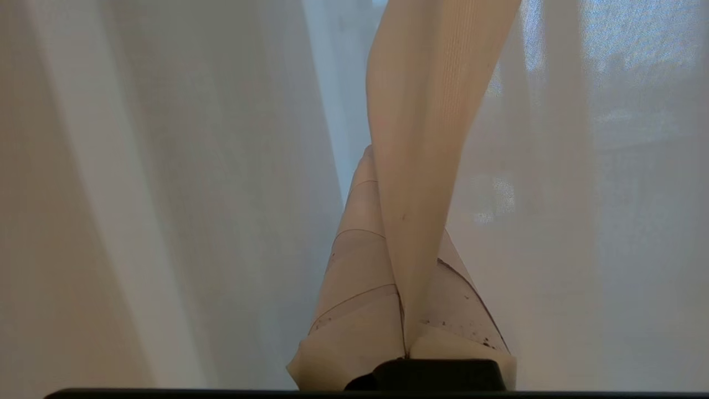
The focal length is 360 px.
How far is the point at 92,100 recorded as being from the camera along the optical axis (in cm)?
33.5
